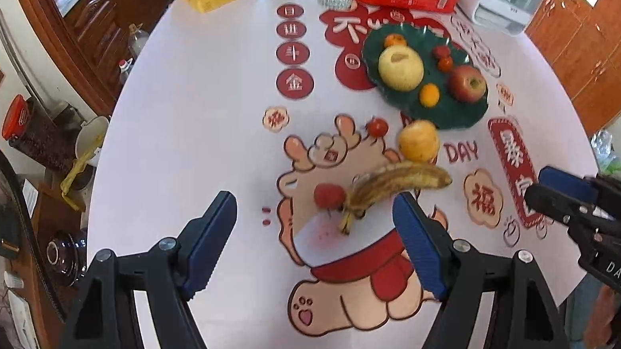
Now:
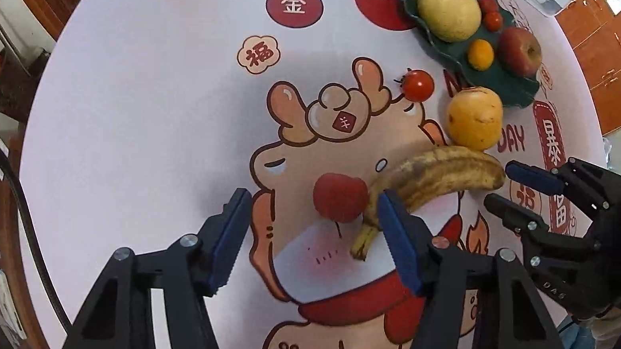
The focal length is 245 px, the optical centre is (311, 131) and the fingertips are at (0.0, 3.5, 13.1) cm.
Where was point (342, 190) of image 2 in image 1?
[329, 193]
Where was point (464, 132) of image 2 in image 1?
[407, 152]
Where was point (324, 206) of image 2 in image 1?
[320, 203]
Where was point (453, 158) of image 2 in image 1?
[398, 168]
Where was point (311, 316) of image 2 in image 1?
[320, 276]
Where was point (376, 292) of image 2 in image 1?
[361, 259]
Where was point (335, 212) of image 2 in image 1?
[327, 206]
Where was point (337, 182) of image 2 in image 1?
[326, 188]
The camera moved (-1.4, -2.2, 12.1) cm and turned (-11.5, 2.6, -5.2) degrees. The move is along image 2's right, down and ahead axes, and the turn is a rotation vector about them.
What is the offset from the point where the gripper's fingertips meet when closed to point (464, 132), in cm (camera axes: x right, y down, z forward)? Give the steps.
Match in image 1: (407, 152)
Lens distortion: too large to triangulate
Estimated depth ~ 16.4 cm
Right of the camera ~ 11.8 cm
Down from the camera ~ 0.1 cm
From the fingertips = (right, down, depth) - fingertips = (11.8, 0.1, 16.4) - (0.0, 3.5, 13.1) = (11.8, -3.4, 3.3) cm
Would closing now pinch that exact spot? no
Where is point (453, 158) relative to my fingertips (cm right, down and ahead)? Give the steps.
Match in image 1: (398, 168)
Lens distortion: too large to triangulate
Estimated depth ~ 14.9 cm
Right of the camera ~ 9.9 cm
Down from the camera ~ 1.9 cm
From the fingertips = (right, down, depth) - fingertips = (9.9, 1.9, 14.9) - (0.0, 3.5, 13.1) = (9.9, -1.6, 1.8) cm
Would closing now pinch that exact spot? no
